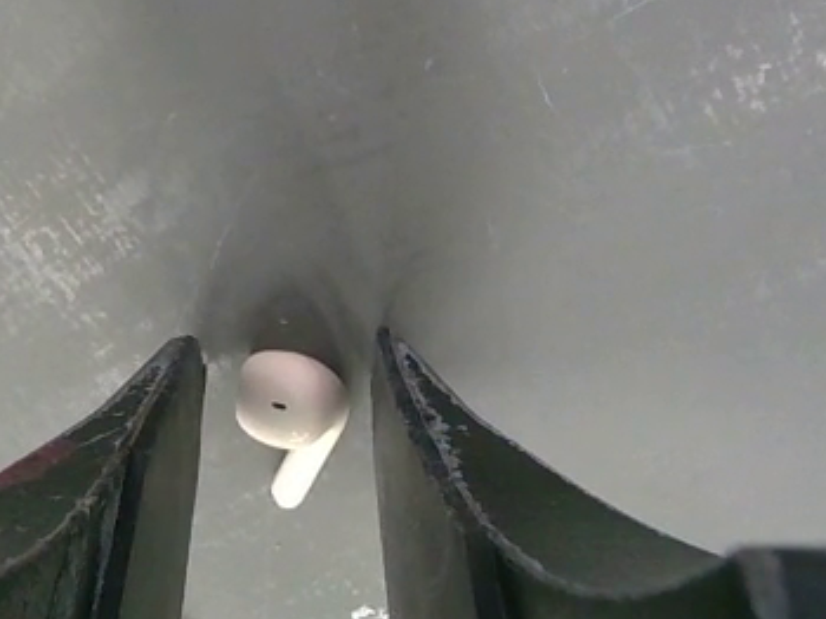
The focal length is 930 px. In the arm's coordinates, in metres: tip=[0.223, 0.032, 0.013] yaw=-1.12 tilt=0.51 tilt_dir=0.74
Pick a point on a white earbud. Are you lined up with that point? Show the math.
White earbud: pixel (293, 398)
Going straight down, the gripper lands at: (288, 355)
Gap right in the image: about 0.002 m
Gap up in the image: about -0.005 m
Image right, in the arm's axes = (cos(yaw), sin(yaw)) = (cos(-1.12), sin(-1.12)) = (0.436, -0.900)
Image up, in the arm's axes = (-sin(yaw), cos(yaw)) = (0.900, 0.436)
Move = gap right * image right + gap up * image up = 0.002 * (0.436, -0.900) + (-0.005) * (0.900, 0.436) = (-0.004, -0.004) m
Goal = tip + move = (0.223, 0.032) + (-0.004, -0.004) = (0.219, 0.028) m
Distance to move = sqrt((-0.004)^2 + (-0.004)^2) = 0.006 m
Lined up (within 0.02 m)? 0.006 < 0.02, so yes
